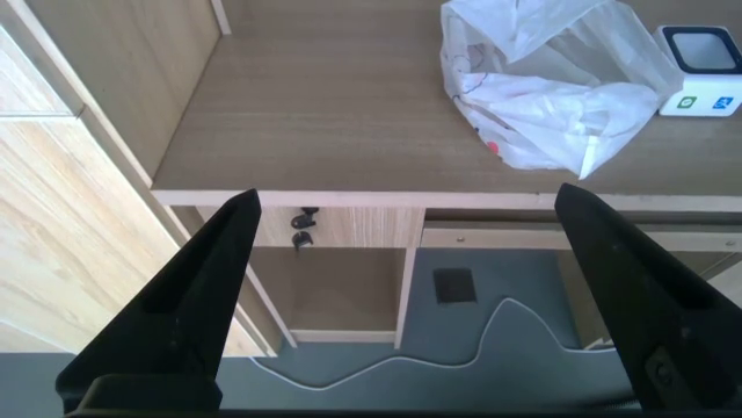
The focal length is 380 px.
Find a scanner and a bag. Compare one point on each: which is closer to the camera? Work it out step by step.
Scanner: at (702, 70), depth ~ 46.0 cm
Bag: at (557, 70), depth ~ 53.1 cm
Comparison: 46.0 < 53.1
Closer: scanner
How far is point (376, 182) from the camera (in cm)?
42.9
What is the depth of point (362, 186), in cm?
42.5
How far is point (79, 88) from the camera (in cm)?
32.8
